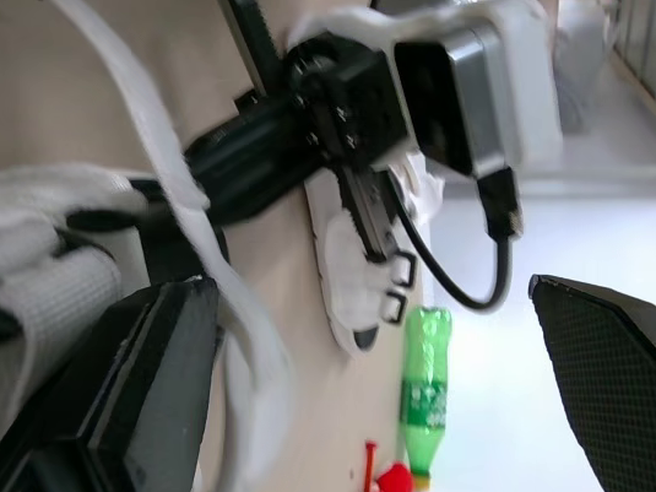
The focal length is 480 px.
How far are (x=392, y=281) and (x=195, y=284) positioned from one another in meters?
0.285

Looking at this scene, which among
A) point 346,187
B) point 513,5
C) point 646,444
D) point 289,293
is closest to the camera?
point 646,444

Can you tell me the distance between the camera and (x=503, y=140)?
0.137 meters

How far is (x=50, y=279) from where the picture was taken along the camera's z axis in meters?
0.077

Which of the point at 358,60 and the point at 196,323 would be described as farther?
the point at 358,60

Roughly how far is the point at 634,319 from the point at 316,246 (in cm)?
28.5

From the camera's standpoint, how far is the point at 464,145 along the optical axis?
0.138 m

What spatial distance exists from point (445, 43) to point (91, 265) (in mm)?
99

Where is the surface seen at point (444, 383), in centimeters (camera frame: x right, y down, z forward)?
(16.6, 19.6, 68.5)

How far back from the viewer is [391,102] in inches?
6.37

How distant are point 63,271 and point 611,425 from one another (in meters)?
0.093

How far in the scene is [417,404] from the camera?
2.183 ft

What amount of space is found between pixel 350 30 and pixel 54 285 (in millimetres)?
130

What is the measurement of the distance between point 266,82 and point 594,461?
0.471 ft

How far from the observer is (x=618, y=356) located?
7.4 cm

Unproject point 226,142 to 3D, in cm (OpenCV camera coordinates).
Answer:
(-3.1, -3.2, 14.8)

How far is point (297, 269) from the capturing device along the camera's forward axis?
0.338m

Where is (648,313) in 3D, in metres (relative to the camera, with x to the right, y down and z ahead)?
(0.050, 0.011, 0.074)

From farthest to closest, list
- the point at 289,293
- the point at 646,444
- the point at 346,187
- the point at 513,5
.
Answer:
the point at 289,293 → the point at 346,187 → the point at 513,5 → the point at 646,444

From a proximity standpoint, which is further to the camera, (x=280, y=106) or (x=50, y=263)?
(x=280, y=106)

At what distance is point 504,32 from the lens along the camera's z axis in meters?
0.125

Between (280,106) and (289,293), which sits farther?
(289,293)

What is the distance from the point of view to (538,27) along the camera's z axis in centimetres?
12.8
